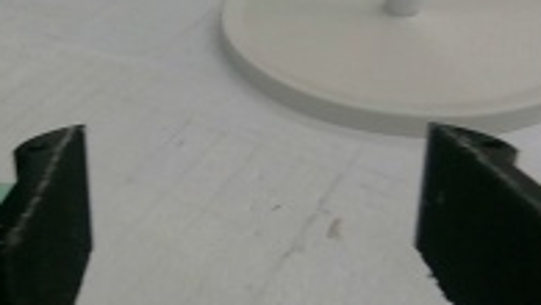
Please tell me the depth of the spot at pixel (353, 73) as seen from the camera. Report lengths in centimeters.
It's roughly 30.5 centimeters from the lens.
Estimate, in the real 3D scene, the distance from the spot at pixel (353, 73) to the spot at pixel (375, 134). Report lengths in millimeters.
About 37 millimeters.
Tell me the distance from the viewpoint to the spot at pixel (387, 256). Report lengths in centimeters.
About 22.9 centimeters.
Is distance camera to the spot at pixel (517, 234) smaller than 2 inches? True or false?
false
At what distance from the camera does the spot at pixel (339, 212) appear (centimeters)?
Roughly 24.6 centimeters from the viewpoint.
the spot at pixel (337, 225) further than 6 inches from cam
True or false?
true
